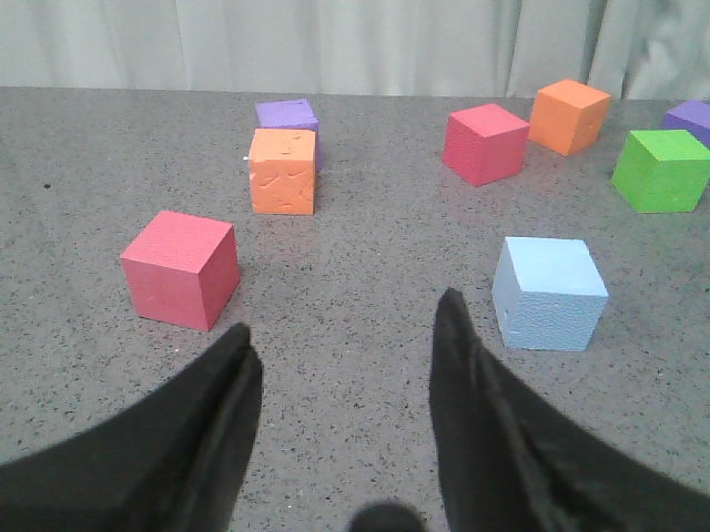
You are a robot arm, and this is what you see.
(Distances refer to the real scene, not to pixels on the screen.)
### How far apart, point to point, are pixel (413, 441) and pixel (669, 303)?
About 256 millimeters, straight-line.

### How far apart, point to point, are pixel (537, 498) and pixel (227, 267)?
About 377 millimeters, straight-line.

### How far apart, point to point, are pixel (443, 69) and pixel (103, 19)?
About 446 millimeters, straight-line.

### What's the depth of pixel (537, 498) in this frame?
Approximately 72 millimeters.

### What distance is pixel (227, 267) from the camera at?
About 428 millimeters.

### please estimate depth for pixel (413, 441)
348 millimeters or so.

